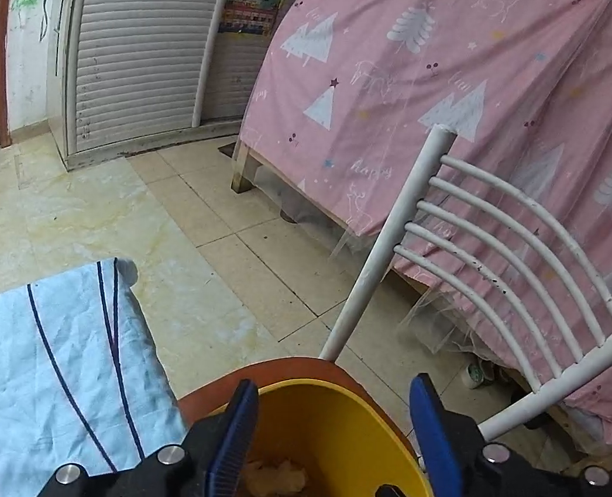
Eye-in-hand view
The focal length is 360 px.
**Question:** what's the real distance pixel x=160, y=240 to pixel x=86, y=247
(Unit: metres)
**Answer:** ~0.30 meters

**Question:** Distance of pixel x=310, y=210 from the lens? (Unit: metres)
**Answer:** About 1.54 meters from the camera.

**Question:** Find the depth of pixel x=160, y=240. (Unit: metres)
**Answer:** Maybe 1.32 meters.

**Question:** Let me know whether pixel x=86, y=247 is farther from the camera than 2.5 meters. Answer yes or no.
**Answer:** No.

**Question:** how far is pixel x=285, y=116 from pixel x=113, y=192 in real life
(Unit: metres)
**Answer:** Looks like 0.83 meters.

